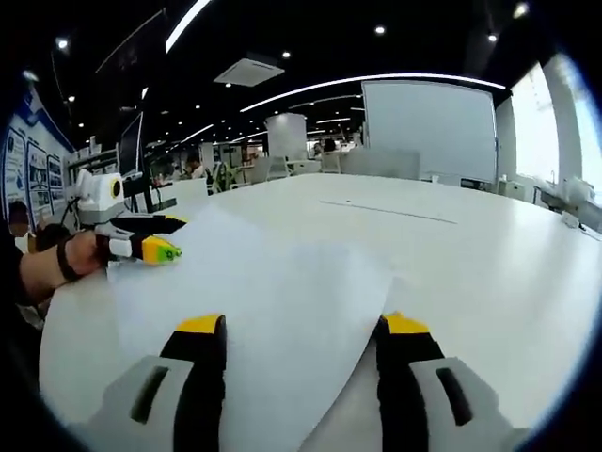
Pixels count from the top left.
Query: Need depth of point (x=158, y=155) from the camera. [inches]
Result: I'd estimate 171.9 inches.
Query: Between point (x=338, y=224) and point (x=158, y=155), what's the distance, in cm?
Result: That's roughly 621.6 centimeters.
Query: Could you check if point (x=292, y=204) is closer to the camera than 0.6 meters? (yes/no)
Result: Yes
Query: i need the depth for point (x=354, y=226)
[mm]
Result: 294 millimeters or so.
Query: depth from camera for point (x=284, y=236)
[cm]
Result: I'd say 27.0 centimeters.
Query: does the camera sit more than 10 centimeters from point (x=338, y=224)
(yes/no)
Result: Yes
